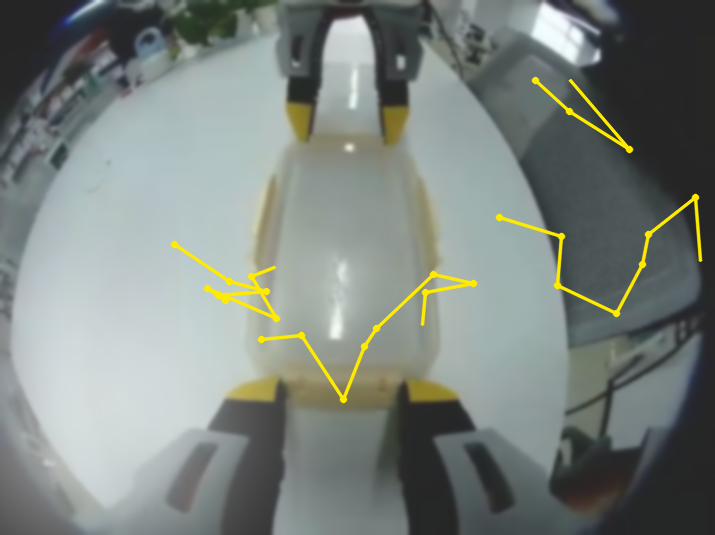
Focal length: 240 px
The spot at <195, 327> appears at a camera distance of 0.126 m.
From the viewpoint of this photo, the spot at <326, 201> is 0.158 m away.
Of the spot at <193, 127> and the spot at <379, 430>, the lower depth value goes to the spot at <379, 430>.
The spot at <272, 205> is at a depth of 0.157 m.
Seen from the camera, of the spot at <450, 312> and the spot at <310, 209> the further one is the spot at <310, 209>.
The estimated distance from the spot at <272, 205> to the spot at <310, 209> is 0.029 m.
